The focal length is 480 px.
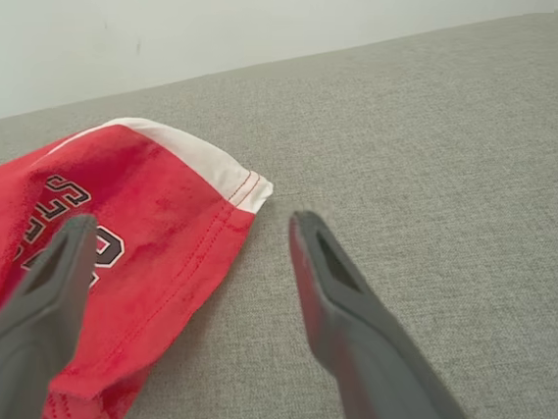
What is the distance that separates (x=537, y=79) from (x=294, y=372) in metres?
0.28

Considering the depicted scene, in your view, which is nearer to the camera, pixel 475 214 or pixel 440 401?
pixel 440 401

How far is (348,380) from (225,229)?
0.15 meters

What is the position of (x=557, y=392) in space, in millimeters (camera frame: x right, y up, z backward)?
(97, -64, -180)

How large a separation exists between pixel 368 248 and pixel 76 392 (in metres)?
0.14

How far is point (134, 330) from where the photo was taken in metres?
0.18

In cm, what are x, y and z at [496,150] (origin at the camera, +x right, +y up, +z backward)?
(12.0, 3.3, -28.6)

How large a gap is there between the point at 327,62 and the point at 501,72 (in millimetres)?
142

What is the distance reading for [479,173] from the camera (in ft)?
0.89

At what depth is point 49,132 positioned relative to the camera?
391 mm

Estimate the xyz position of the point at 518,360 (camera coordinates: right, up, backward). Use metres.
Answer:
(0.088, -0.056, -0.190)

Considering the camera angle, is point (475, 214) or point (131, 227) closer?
point (131, 227)

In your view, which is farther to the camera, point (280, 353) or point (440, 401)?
point (280, 353)

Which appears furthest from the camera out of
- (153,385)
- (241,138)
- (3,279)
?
(241,138)

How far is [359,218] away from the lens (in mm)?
252

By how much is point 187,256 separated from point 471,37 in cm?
35.0

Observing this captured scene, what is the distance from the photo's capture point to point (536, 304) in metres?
0.21

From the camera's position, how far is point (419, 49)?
43.2cm

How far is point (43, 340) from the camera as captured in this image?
3.00 inches

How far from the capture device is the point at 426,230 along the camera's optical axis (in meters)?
0.24

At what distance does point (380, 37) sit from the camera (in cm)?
63.4

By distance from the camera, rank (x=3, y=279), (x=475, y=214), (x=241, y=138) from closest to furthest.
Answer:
1. (x=3, y=279)
2. (x=475, y=214)
3. (x=241, y=138)

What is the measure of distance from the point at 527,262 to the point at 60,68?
23.72 inches
